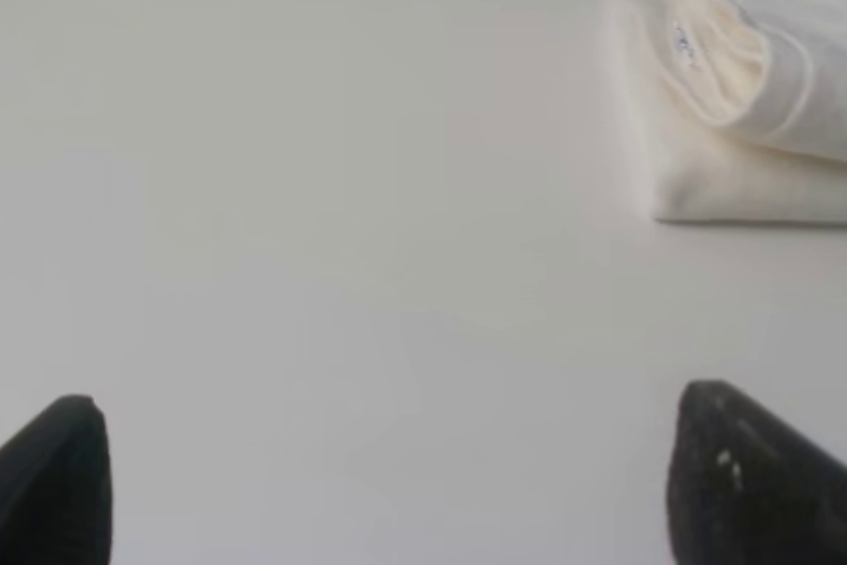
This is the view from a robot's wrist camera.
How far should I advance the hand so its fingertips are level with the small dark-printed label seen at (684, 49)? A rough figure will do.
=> 0.38 meters
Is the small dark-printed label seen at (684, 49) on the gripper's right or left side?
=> right
